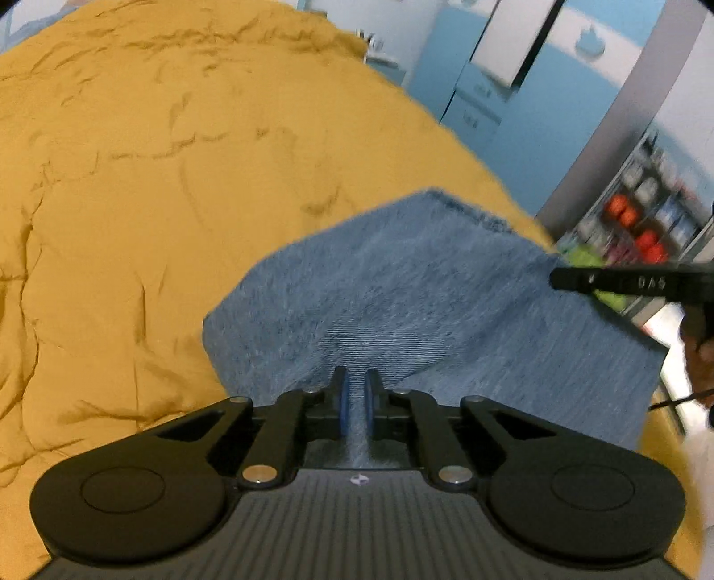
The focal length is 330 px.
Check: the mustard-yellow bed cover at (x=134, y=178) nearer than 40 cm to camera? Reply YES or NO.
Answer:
YES
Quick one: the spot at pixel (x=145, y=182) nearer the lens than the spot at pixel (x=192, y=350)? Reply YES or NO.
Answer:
NO
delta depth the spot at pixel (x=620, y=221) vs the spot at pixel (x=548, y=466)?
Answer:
99.6 cm
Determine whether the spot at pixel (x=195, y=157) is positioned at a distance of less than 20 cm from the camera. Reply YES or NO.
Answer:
NO
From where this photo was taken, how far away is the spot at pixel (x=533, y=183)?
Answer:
121.6 cm
